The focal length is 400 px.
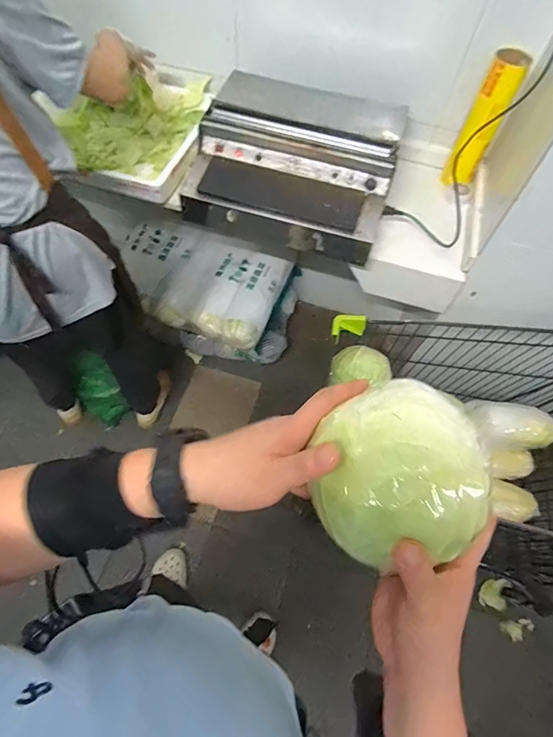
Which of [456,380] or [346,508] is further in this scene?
[456,380]

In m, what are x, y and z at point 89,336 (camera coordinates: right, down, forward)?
(-0.662, -0.112, 1.405)

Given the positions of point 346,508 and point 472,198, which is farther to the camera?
point 472,198

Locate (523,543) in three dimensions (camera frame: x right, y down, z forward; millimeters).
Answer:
(647, 460, 1043)

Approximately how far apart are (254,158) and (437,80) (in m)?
0.536

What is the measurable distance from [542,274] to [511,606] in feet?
3.459

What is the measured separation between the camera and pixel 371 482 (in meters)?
0.260

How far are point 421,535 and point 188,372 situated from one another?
4.956 feet

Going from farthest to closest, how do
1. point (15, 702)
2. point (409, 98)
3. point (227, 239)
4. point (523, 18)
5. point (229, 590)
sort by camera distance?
point (227, 239)
point (229, 590)
point (409, 98)
point (523, 18)
point (15, 702)

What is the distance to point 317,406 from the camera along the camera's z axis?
1.038ft

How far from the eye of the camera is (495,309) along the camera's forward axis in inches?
45.58

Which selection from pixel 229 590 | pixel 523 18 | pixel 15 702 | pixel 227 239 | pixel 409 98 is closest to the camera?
pixel 15 702

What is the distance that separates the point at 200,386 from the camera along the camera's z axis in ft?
5.639

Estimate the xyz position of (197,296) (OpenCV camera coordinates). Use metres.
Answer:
(-0.292, -0.266, 1.466)

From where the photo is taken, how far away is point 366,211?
946 millimetres

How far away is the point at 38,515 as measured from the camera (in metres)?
0.306

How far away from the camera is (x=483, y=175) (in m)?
1.116

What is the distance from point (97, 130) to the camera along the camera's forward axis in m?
1.141

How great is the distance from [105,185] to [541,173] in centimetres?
115.1

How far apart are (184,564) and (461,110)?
5.244ft

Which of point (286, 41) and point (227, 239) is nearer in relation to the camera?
point (286, 41)

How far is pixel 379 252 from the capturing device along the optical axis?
97.4 centimetres

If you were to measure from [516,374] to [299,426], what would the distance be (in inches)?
37.58
